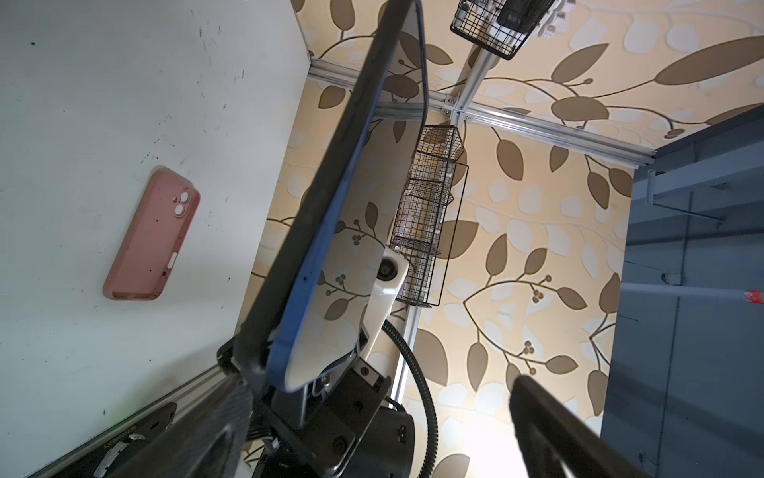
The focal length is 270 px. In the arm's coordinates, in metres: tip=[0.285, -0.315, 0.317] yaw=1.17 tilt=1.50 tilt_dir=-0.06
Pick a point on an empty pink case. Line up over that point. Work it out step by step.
Empty pink case: at (150, 236)
Where the gripper would land: (297, 376)
Error right in the picture ≈ -0.036 m
Error up in the picture ≈ -0.246 m, after correcting for the viewing angle (in raw pixels, the point is above the landing spot)
Picture right, in the arm's axes = (cos(yaw), sin(yaw)) = (cos(1.17), sin(1.17)) = (0.390, 0.921)
Picture up, in the arm's axes = (-sin(yaw), cos(yaw)) = (-0.921, 0.390)
Move = error right × picture right + error up × picture up = -0.036 × (0.390, 0.921) + (-0.246) × (-0.921, 0.390) = (0.213, -0.129) m
New position = tip + move = (0.285, -0.315) + (0.213, -0.129) = (0.498, -0.444) m
Distance to move = √(0.213² + (-0.129)²) = 0.249 m
Lined up before the move (within 0.02 m)? 0.249 ≥ 0.02, so no
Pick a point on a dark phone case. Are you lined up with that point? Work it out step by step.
Dark phone case: at (330, 157)
Where the gripper would land: (297, 376)
Error right in the picture ≈ 0.070 m
Error up in the picture ≈ 0.000 m
Picture right, in the arm's axes = (cos(yaw), sin(yaw)) = (cos(1.17), sin(1.17)) = (0.390, 0.921)
Picture up, in the arm's axes = (-sin(yaw), cos(yaw)) = (-0.921, 0.390)
Move = error right × picture right + error up × picture up = 0.070 × (0.390, 0.921) + 0.000 × (-0.921, 0.390) = (0.027, 0.064) m
New position = tip + move = (0.285, -0.315) + (0.027, 0.064) = (0.312, -0.251) m
Distance to move = √(0.027² + 0.064²) = 0.069 m
Lined up (within 0.02 m)? 0.069 ≥ 0.02, so no
